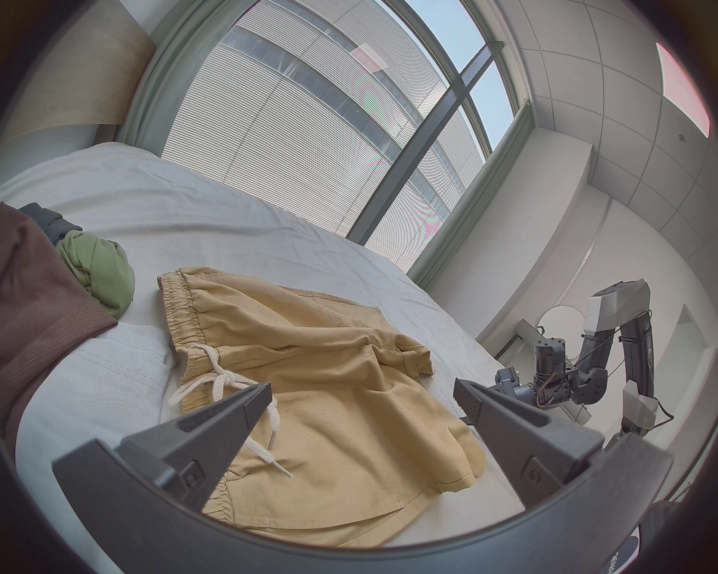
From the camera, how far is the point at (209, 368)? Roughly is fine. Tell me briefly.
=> Looks like 13 cm.
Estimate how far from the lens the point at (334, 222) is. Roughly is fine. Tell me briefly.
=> Its depth is about 133 cm.
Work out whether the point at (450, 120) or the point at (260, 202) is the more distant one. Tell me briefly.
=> It would be the point at (450, 120).
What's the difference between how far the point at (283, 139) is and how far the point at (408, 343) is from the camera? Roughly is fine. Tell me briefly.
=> Roughly 53 cm.
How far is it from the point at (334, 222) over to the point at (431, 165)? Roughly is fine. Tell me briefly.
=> About 93 cm, straight-line.
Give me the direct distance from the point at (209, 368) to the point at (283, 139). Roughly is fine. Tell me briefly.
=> Best guess: 115 cm.
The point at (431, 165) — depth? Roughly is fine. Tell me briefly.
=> The camera is 135 cm from the point at (431, 165).
